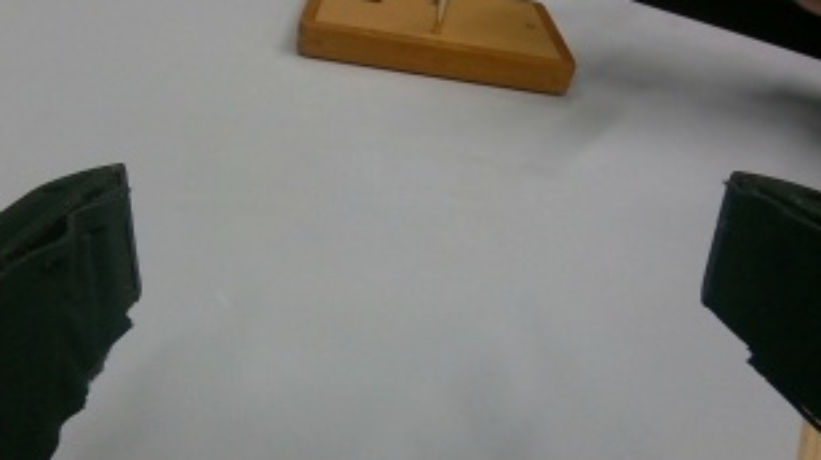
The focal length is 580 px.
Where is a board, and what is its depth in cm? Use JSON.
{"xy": [389, 36], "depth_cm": 34.2}
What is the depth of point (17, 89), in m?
0.28
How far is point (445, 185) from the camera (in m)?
0.26
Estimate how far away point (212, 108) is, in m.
0.29
